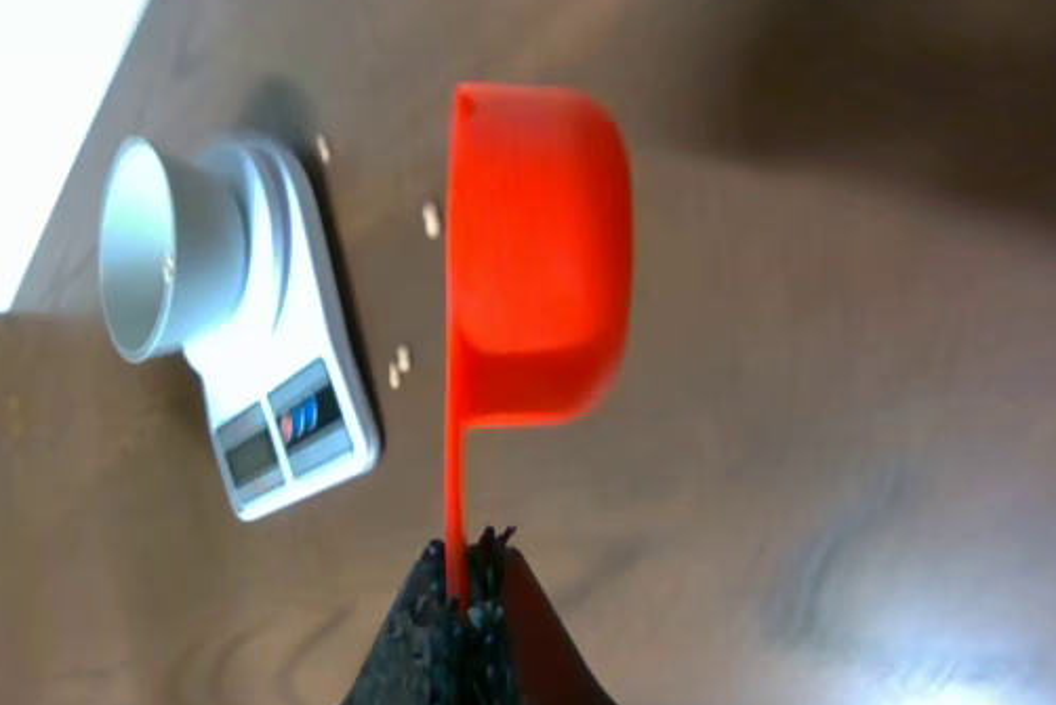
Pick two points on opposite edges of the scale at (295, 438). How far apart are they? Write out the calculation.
Physical size ≈ 19.9 cm
Edges: (186, 165), (277, 509)
Size in the image = √((277 − 186)² + (509 − 165)²) = 356 px
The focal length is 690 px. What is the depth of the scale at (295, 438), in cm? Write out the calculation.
Distance = focal length × physical size / size in the image = 690 × 19.9 / 356 = 38.6 cm
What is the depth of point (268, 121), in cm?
43.5
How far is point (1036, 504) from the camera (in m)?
0.164
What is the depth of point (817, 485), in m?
0.201
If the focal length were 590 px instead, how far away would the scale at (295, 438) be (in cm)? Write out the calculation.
Distance = focal length × physical size / size in the image = 590 × 19.9 / 356 = 33.0 cm
